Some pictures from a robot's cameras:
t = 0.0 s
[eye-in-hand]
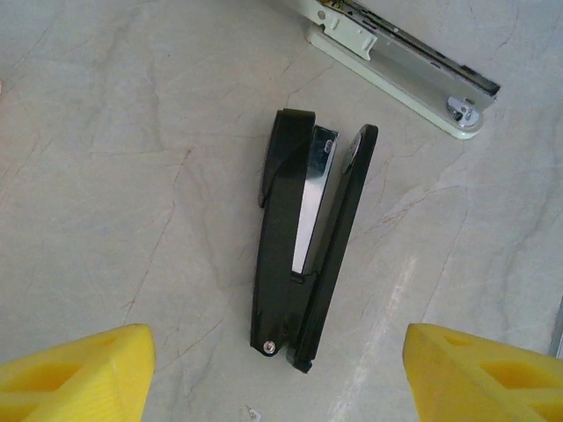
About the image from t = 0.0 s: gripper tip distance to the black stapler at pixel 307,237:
12 cm.
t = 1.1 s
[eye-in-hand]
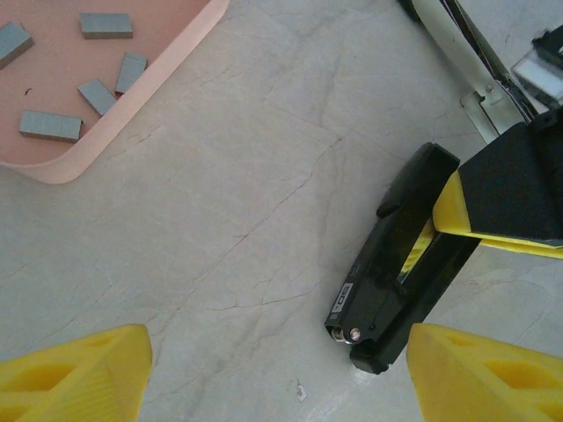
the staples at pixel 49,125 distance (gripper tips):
17 cm.
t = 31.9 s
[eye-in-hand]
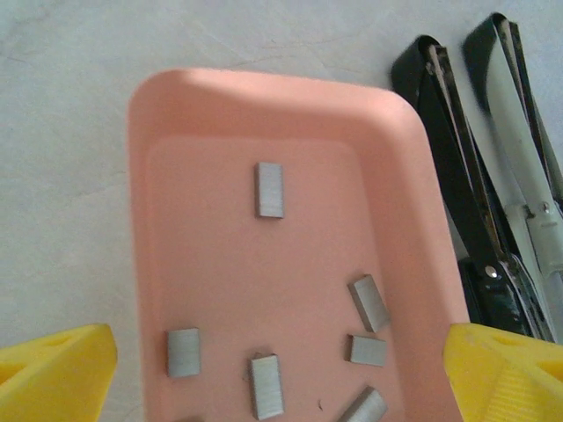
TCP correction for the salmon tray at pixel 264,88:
Left by 1 cm / up by 6 cm.
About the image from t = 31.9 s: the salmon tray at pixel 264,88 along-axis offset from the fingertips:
8 cm.
